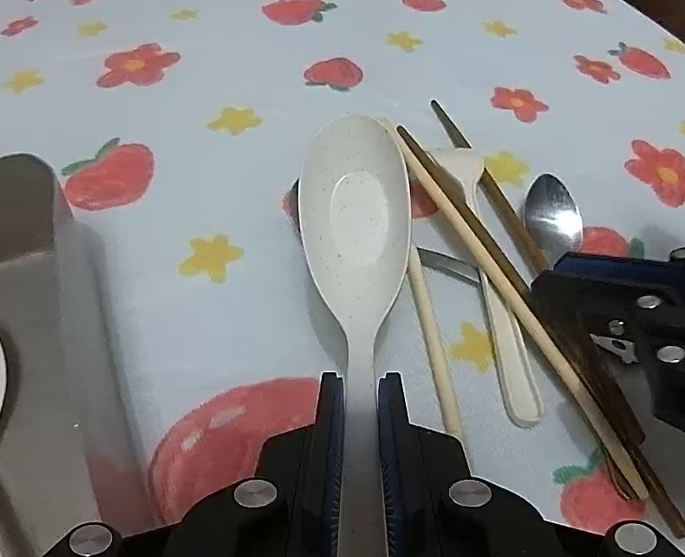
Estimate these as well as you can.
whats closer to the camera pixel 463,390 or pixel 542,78 Pixel 463,390.
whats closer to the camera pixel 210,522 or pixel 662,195 Pixel 210,522.
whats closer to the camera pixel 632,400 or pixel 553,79 Pixel 632,400.
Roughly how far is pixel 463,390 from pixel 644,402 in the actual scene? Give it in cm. 7.6 cm.
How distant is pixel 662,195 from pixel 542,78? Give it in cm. 11.6 cm.
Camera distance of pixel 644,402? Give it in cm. 18.3 cm.
